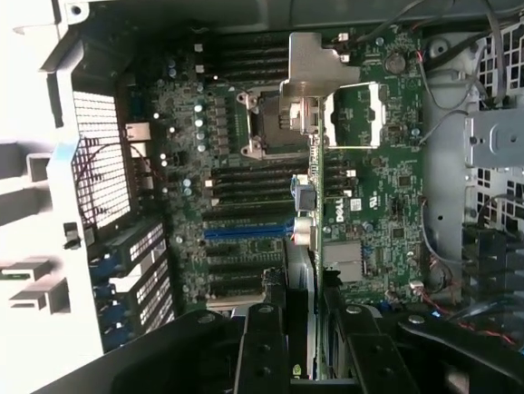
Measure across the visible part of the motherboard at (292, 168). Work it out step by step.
Physical size ≈ 28.3 cm
Edge pixels: (159, 170), (421, 168)
Size in the image = sqrt((421 - 159)^2 + (170 - 168)^2) = 262 px
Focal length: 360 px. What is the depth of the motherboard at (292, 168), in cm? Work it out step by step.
Depth = focal length * physical size / size in the image = 360 * 28.3 / 262 = 38.9 cm
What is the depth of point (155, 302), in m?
0.349
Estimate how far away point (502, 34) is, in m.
0.335
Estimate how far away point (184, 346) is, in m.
0.088
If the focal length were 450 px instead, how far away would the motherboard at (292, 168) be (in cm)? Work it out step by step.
Depth = focal length * physical size / size in the image = 450 * 28.3 / 262 = 48.6 cm
